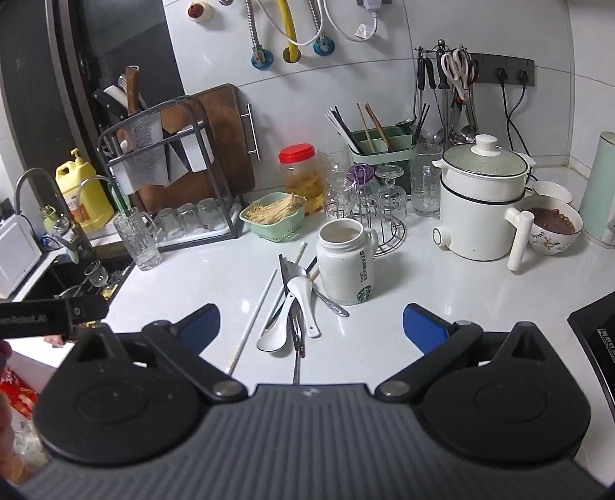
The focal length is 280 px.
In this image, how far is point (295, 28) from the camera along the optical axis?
0.55 meters

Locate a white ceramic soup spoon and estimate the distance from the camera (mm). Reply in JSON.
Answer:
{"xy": [292, 298], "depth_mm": 475}

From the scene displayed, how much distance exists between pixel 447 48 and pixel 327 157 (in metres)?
0.41

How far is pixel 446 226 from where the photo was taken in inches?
19.49

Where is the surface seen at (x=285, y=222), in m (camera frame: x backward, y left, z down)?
(-0.615, 0.056, -0.032)

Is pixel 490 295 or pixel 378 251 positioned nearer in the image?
pixel 490 295

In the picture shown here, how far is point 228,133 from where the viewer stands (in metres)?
0.68

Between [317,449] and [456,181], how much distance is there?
0.47 meters

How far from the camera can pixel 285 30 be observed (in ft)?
1.72

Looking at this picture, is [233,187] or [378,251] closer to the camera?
[378,251]

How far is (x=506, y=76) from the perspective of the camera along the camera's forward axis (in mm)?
567

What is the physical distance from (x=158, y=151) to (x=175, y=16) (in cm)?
38.8

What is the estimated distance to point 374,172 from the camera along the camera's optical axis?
0.57 metres

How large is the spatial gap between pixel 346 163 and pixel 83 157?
1.01 metres

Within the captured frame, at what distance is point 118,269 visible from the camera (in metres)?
0.79

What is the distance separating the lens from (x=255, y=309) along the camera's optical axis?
488 mm

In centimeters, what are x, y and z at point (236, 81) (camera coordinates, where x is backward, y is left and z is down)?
(-64.0, 19.4, -40.3)

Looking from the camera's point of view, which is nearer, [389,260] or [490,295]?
[490,295]

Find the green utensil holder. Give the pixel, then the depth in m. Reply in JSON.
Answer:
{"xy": [379, 148], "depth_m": 0.671}
